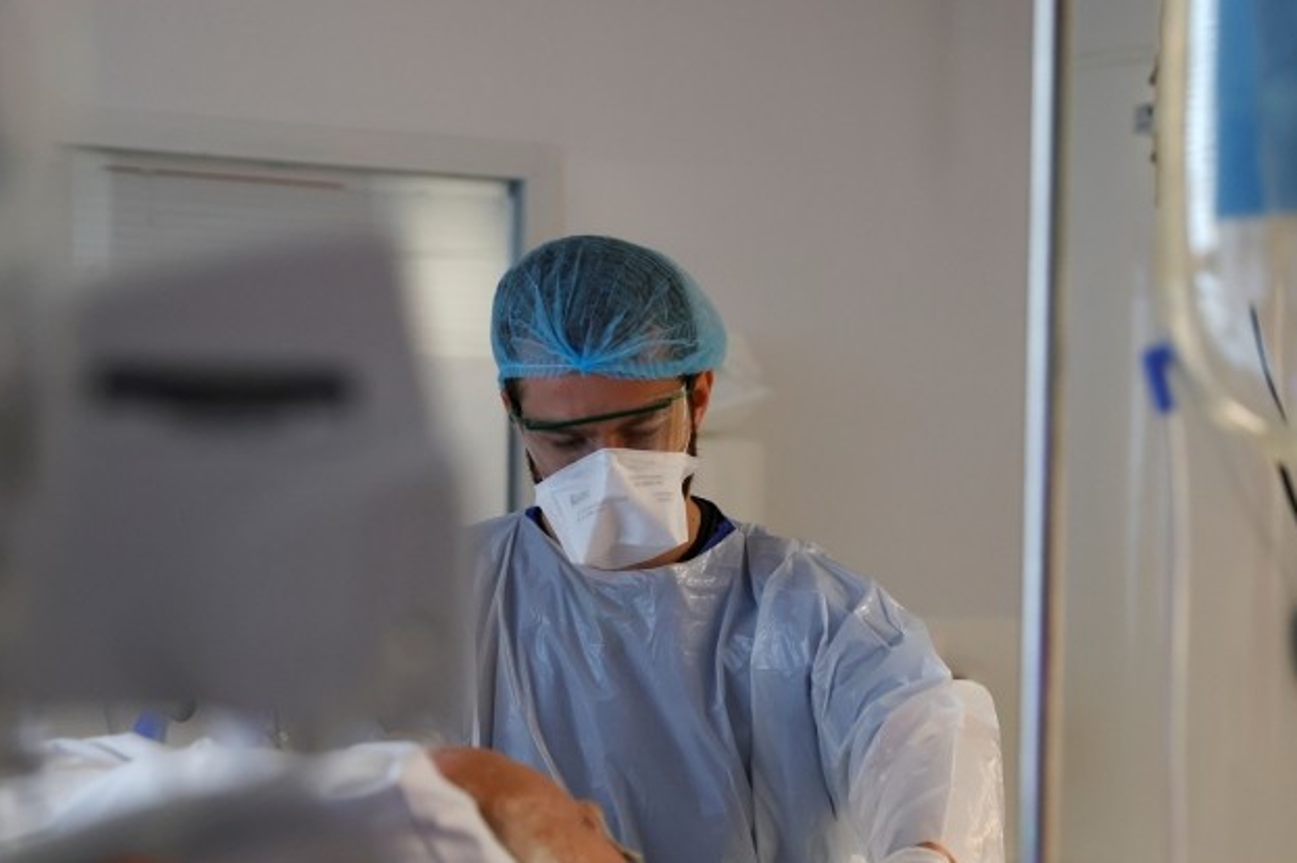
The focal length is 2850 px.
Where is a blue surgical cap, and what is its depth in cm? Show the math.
Pixel: (603, 313)
Edge pixels: (493, 307), (724, 324)
Span in the image = sqrt((724 - 493)^2 + (324 - 307)^2) = 232 px
Physical span: about 26.3 cm
Depth = focal length * physical span / span in the image = 2850 * 26.3 / 232 = 323.1 cm
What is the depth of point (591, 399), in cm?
318.3
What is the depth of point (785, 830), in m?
3.194
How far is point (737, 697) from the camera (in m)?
3.246
